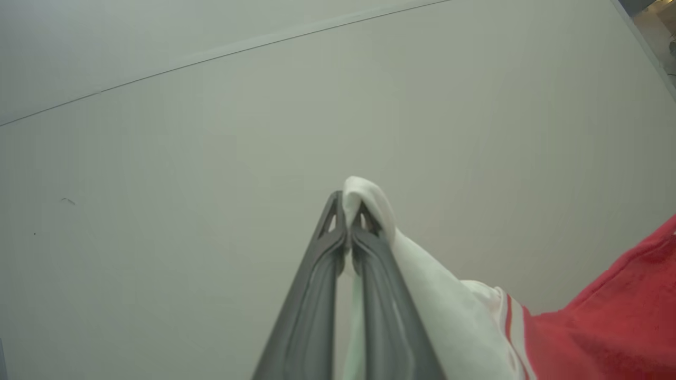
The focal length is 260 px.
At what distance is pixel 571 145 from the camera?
46.2 centimetres

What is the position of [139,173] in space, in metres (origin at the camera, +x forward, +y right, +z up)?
(0.368, -0.287, 0.012)

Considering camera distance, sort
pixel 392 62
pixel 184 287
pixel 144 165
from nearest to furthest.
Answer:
pixel 184 287, pixel 144 165, pixel 392 62

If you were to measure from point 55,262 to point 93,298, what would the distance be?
9.5 cm

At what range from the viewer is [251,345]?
1.052 ft

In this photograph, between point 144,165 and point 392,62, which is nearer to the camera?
point 144,165

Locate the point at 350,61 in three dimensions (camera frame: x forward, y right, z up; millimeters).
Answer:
(416, 23, 195)

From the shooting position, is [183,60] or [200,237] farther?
[183,60]

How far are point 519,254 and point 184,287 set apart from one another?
0.512 meters

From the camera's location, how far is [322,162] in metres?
0.373

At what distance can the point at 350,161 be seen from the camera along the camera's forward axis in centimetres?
37.3

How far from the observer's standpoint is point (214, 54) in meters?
0.437

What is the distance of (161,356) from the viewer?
0.315 m

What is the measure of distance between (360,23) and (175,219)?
0.437 m

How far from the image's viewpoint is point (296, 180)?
0.367 m

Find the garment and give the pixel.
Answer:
[612,316]

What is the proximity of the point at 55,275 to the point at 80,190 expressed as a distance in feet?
0.411

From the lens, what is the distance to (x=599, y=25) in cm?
50.5
